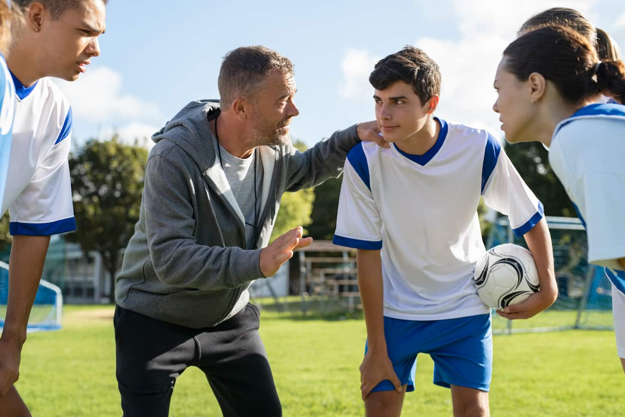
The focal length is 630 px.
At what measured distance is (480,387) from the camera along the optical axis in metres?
3.41

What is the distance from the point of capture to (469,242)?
3.68 meters

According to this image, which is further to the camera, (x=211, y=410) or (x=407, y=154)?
(x=211, y=410)

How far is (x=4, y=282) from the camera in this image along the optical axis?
18422 mm

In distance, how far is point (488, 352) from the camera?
3531 mm

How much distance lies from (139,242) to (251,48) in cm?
126

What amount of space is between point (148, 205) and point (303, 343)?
31.5ft

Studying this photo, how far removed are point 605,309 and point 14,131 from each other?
18.5 meters

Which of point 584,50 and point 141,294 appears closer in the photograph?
point 584,50

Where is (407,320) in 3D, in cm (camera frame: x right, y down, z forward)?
(53, 63, 356)

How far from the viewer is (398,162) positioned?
11.6 ft

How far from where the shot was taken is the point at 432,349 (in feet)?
11.6

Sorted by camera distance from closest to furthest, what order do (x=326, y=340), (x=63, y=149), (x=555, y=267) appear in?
(x=63, y=149)
(x=326, y=340)
(x=555, y=267)

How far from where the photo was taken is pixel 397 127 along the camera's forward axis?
3395mm

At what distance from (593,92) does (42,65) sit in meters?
2.40

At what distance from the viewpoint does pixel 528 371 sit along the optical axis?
8.45 meters

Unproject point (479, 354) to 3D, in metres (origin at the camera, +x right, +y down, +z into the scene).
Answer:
(0.91, 0.80, 3.46)

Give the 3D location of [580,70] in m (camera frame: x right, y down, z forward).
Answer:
(1.10, -0.57, 2.61)

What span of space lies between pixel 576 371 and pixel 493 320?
7.89 meters

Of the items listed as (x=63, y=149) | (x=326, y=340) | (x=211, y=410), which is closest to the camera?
(x=63, y=149)

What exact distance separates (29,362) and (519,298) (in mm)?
8857

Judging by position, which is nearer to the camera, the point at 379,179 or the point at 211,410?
the point at 379,179

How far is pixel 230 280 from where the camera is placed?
3021 millimetres
